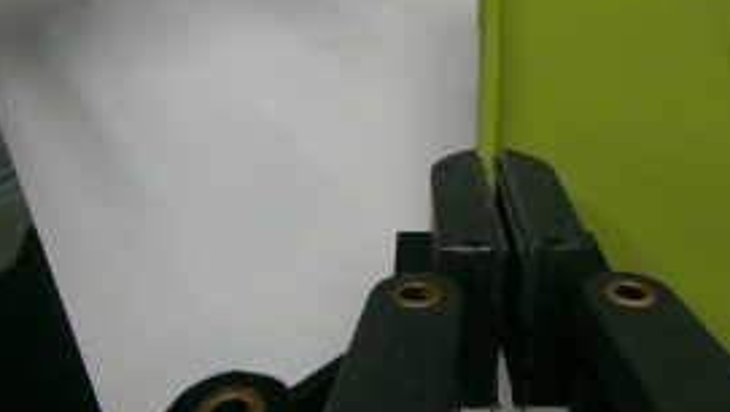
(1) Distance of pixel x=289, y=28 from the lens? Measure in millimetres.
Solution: 226 millimetres
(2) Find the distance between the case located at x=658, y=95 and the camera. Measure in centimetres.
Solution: 13.4 centimetres
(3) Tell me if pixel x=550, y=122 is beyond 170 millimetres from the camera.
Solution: nope
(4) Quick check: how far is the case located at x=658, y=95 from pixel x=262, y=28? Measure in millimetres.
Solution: 152 millimetres
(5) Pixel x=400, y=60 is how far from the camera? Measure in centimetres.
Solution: 20.2 centimetres
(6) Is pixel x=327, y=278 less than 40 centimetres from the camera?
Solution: yep
